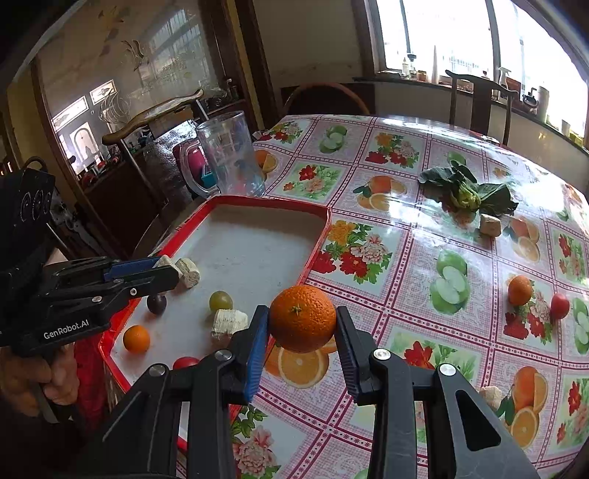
If the orange at column 301, row 323 were knocked directly away from the dark fruit at column 156, row 301, would it slide toward the left or right edge of the picture?
Answer:
right
Someone behind the camera is looking at the dark fruit at column 156, row 301. Which way should they turn their head to see the orange at column 301, row 323, left or right?
Answer:
right
Suppose a cable pulls the orange at column 301, row 323 and the dark fruit at column 156, row 301 toward the lens at the same speed. Does the orange at column 301, row 323 arrive first?
Answer:
yes
